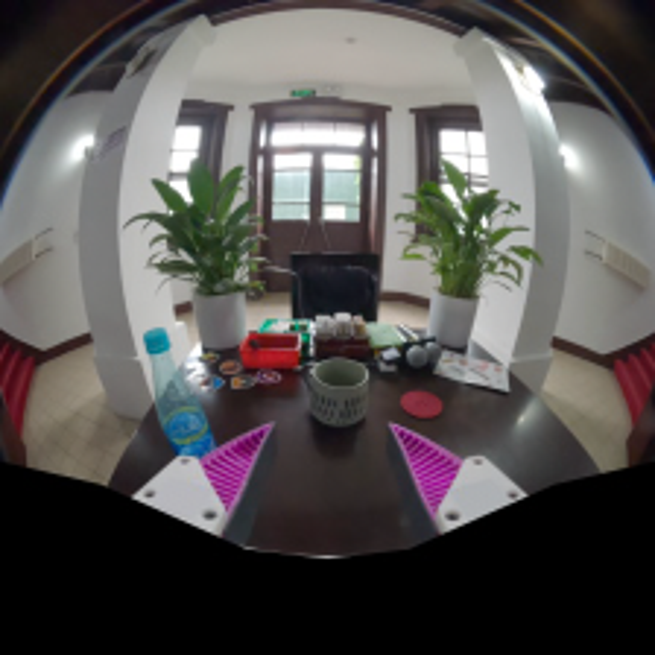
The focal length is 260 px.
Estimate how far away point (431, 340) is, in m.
0.636
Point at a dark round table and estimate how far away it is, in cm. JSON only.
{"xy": [328, 483], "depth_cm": 30.9}
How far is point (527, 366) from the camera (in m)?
1.088
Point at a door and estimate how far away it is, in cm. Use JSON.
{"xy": [317, 188], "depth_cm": 325.3}
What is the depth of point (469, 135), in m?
2.211
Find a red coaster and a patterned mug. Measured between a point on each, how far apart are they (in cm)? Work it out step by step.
Red coaster: pixel (422, 404), depth ≈ 47.5 cm
Patterned mug: pixel (340, 390), depth ≈ 38.8 cm
Gap across the image ≈ 18.1 cm
Depth gap = 47.5 - 38.8 = 8.7 cm
Distance = sqrt(gap across the image^2 + depth gap^2) = sqrt(18.1^2 + 8.7^2) = 20.1 cm
